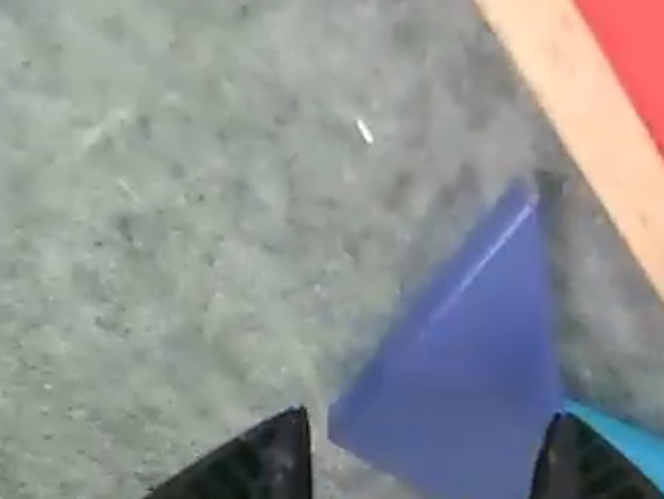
- How far is the point at <475, 205> from the purple triangle at <460, 367>?
- About 0.025 m.
- what is distance of the purple triangle at <460, 367> to the camera
- Maybe 0.140 m.
- How far from the point at <201, 424> is the point at <33, 365>?
- approx 0.029 m
- Who's farther from the camera here, the point at <201, 424> or the point at <144, 138>?
- The point at <201, 424> is more distant.
- Between the point at <573, 352> and the point at <144, 138>, what's the distance?
- About 0.074 m.
